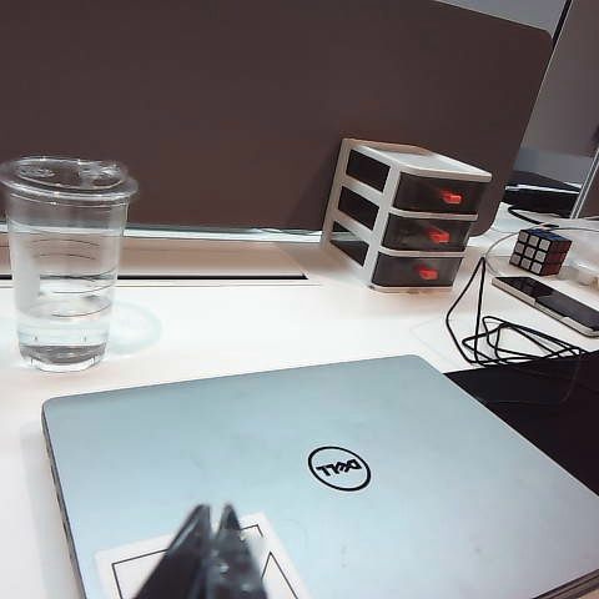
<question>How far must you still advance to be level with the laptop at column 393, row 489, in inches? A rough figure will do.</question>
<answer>~7 inches</answer>
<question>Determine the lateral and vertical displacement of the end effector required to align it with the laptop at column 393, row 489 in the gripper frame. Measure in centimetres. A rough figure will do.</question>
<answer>8 centimetres to the right and 19 centimetres down</answer>
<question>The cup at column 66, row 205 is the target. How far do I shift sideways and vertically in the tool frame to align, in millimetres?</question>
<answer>126 millimetres to the left and 46 millimetres down</answer>
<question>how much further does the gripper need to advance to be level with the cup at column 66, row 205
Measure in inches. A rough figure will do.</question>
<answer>~11 inches</answer>
